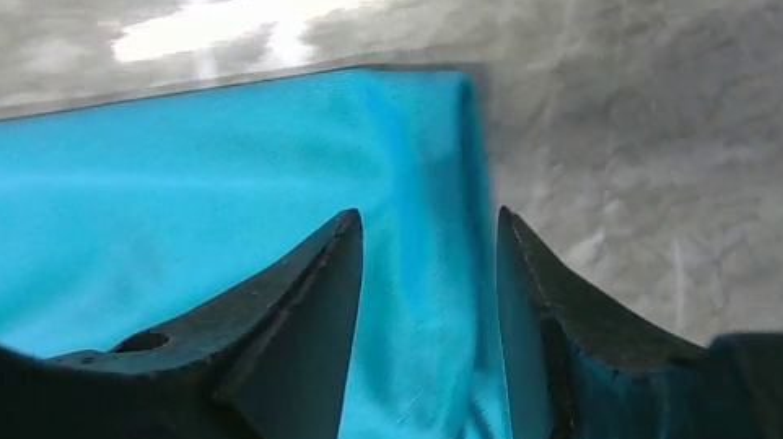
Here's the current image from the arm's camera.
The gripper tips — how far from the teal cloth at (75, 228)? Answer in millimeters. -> 137 mm
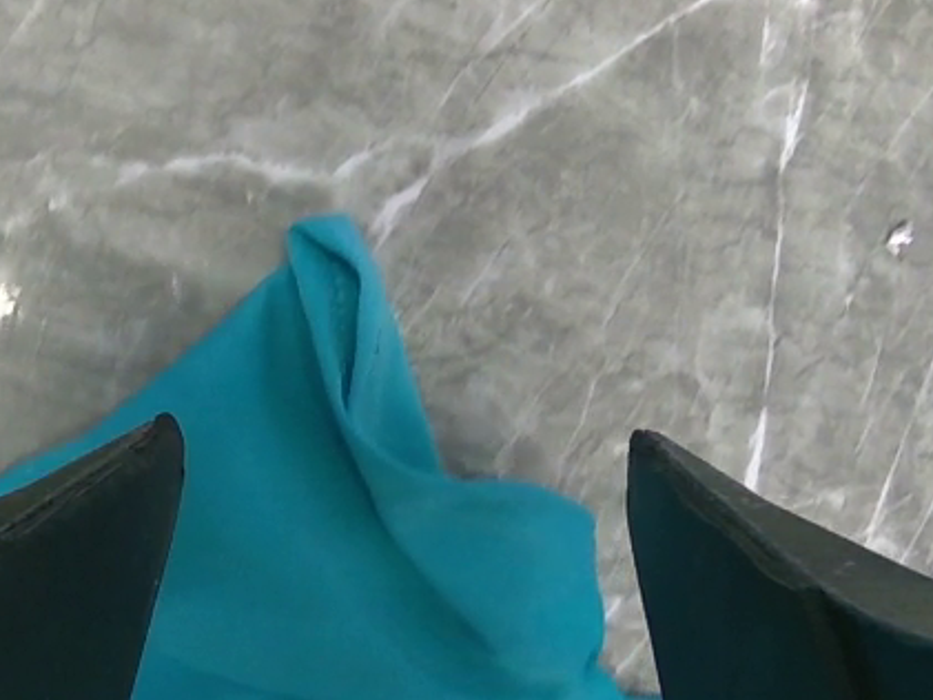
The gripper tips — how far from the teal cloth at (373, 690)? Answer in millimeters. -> 100 mm
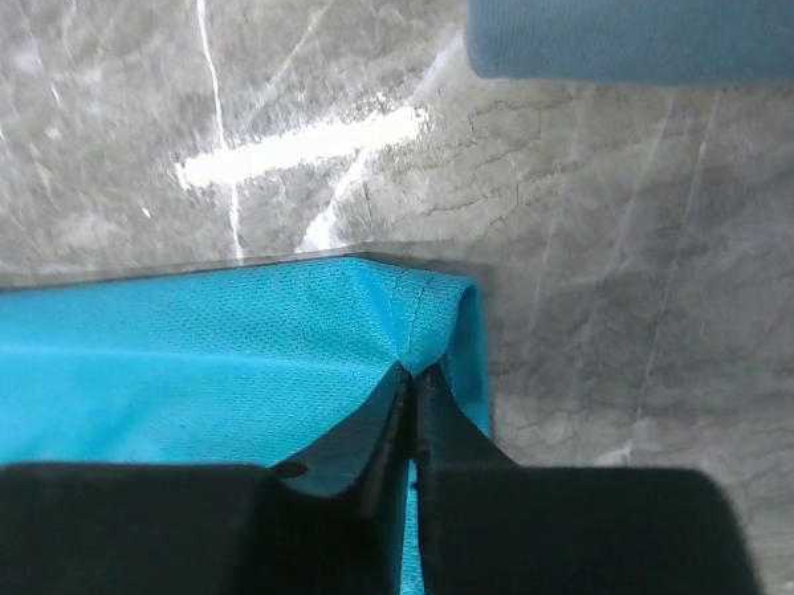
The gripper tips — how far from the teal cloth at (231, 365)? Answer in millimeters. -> 58 mm
